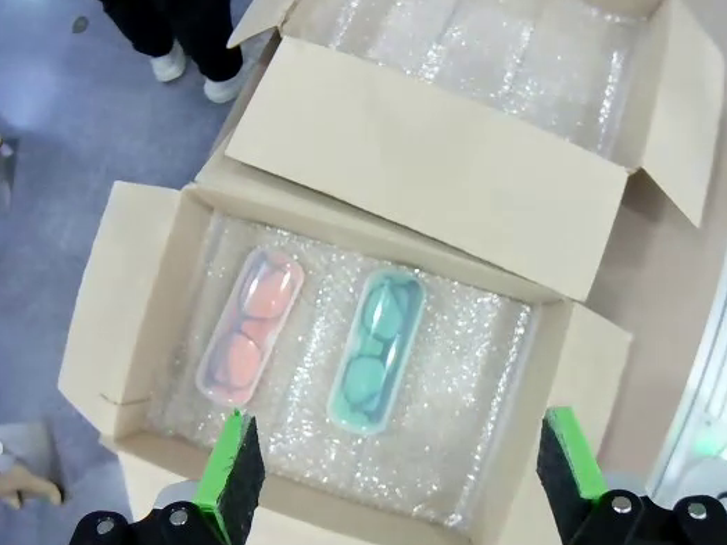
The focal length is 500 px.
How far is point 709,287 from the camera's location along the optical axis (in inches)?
19.20

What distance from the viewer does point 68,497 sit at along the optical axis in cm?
137.0

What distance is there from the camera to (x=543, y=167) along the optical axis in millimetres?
429

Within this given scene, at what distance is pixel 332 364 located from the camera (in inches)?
19.68

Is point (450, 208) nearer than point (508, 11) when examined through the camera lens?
Yes

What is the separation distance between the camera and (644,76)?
45.9 centimetres

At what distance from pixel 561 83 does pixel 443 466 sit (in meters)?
0.440

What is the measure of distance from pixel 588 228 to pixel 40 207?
168.4 centimetres

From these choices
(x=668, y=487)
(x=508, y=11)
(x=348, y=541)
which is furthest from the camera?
(x=668, y=487)

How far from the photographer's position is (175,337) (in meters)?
0.508

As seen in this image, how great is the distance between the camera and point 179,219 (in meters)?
0.437

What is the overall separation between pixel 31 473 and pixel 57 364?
0.421 m

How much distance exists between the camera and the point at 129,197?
1.501 ft

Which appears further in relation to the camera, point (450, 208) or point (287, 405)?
point (287, 405)

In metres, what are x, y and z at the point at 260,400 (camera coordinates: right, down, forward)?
(-0.107, 0.131, 0.499)

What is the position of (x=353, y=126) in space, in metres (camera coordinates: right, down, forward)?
(-0.010, -0.137, 0.459)

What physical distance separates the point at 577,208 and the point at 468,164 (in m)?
0.108

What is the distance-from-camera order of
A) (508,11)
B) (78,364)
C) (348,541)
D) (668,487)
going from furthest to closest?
(668,487) > (508,11) > (78,364) > (348,541)

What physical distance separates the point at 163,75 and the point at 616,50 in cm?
138.4

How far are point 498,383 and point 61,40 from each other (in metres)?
1.959

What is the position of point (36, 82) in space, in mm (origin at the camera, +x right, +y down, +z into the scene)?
(-1244, -726, 1535)

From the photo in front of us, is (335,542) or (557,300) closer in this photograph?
(335,542)

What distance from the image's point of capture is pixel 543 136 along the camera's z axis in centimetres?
41.9
